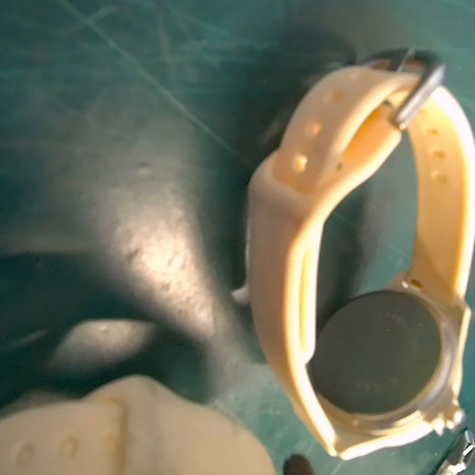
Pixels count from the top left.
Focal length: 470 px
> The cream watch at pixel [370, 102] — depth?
7.4 centimeters.
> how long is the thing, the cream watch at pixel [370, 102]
7.0 centimeters.
